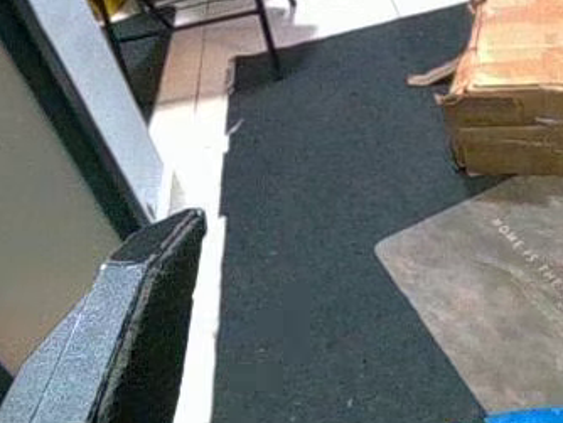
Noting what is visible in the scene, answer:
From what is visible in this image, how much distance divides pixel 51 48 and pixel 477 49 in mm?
702

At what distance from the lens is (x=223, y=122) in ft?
5.241

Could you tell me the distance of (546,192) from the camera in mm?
1168

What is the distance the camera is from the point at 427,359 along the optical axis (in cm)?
100.7

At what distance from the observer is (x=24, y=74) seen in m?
0.952

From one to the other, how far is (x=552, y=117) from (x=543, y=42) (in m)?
0.140

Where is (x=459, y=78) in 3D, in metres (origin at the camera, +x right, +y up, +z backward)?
(0.305, 0.228, -1.157)

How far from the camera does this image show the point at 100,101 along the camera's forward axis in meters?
1.114

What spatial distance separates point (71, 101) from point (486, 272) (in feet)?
2.231

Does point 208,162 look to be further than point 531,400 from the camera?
Yes

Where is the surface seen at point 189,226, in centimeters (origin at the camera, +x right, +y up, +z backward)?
(-1.4, -0.2, -10.6)

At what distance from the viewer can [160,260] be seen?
0.299 ft

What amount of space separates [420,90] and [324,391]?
74.7cm

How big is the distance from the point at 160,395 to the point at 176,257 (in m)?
0.018

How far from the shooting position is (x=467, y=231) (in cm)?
116.0

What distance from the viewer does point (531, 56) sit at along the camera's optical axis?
3.684ft

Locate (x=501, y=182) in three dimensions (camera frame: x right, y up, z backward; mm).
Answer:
(394, 51, -1220)

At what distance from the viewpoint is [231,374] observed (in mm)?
1084

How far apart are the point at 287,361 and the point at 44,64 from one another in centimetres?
55.9
